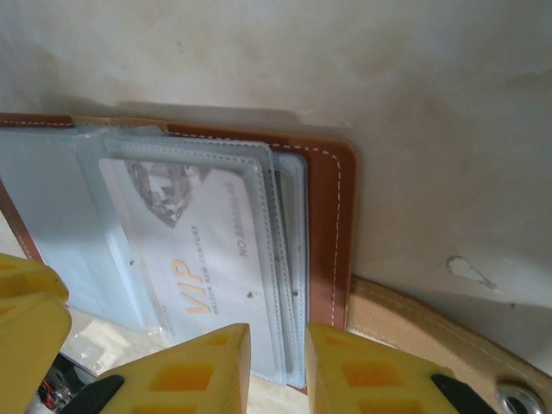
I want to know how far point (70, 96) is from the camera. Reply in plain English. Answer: Relative to the camera, point (70, 96) sits at a depth of 12.1 centimetres.
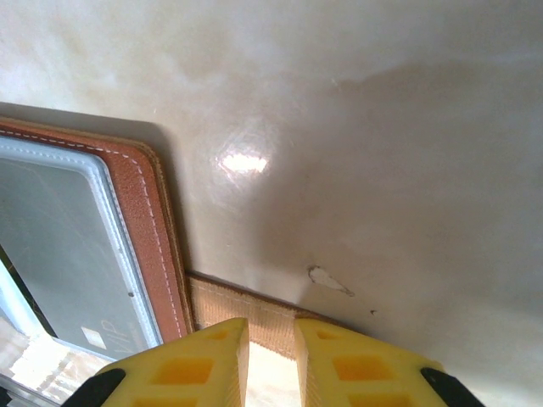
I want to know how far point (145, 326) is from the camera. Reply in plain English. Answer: Relative to the camera, point (145, 326) sits at a depth of 10.5 centimetres.
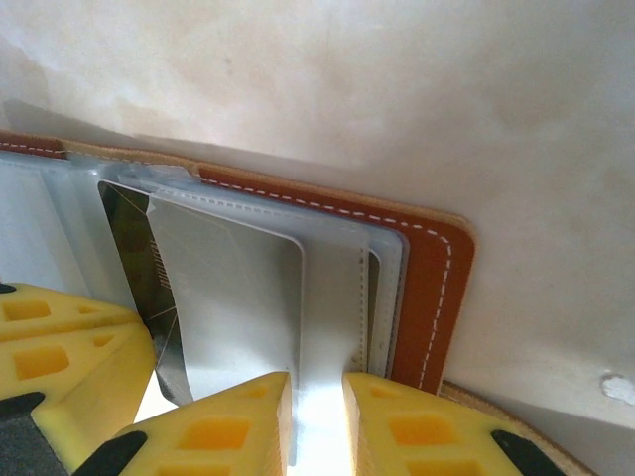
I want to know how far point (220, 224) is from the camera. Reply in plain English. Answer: Relative to the camera, point (220, 224) sits at a depth of 7.9 centimetres.
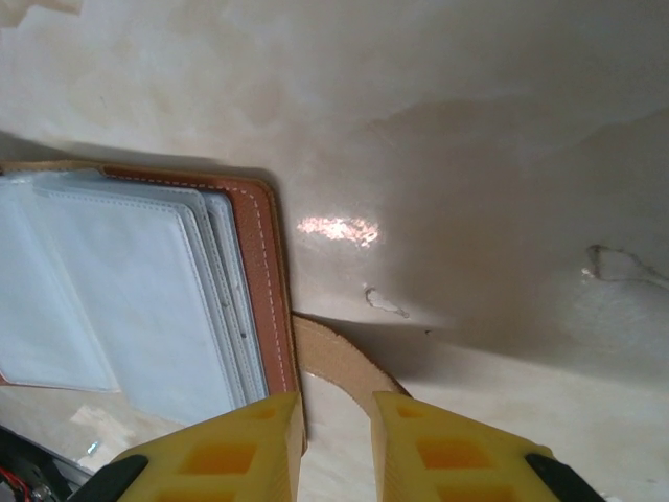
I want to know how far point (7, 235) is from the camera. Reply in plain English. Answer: Relative to the camera, point (7, 235) sits at a depth of 13.8 centimetres.
